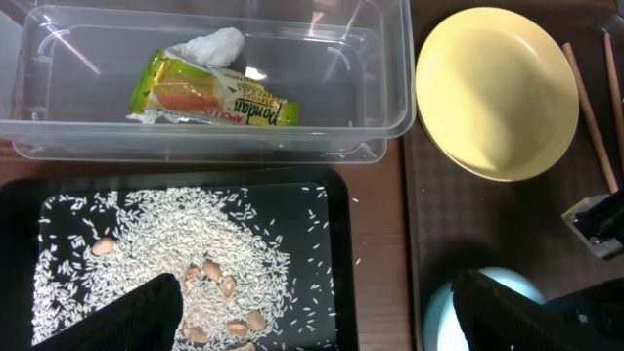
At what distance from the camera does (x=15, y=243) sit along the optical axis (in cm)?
25.3

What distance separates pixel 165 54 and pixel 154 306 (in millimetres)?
222

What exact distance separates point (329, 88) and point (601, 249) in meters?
0.253

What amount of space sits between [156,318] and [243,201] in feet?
0.698

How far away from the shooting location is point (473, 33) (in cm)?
34.6

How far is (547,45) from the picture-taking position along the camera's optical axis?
34.5cm

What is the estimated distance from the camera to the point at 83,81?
0.288 meters

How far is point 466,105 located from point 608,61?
198 mm

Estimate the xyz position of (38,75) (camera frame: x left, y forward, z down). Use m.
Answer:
(0.241, 0.280, -0.088)

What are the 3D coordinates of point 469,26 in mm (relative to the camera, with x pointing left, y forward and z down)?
(-172, 343, -162)

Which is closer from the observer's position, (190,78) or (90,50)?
(190,78)

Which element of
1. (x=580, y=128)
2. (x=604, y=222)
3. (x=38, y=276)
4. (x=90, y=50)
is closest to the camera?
(x=604, y=222)

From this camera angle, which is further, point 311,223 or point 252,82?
point 311,223

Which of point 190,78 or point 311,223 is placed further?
point 311,223

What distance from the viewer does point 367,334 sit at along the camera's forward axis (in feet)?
0.966

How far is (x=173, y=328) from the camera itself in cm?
9.0

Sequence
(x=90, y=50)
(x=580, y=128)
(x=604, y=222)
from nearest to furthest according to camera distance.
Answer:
1. (x=604, y=222)
2. (x=90, y=50)
3. (x=580, y=128)

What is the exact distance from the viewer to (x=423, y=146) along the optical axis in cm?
32.4

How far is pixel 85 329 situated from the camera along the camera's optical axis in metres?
0.061

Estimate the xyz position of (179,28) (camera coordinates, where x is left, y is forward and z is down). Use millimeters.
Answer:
(127, 304, -141)

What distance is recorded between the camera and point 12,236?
0.821 ft

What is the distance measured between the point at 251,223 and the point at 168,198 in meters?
0.077

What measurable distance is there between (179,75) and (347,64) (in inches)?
6.35
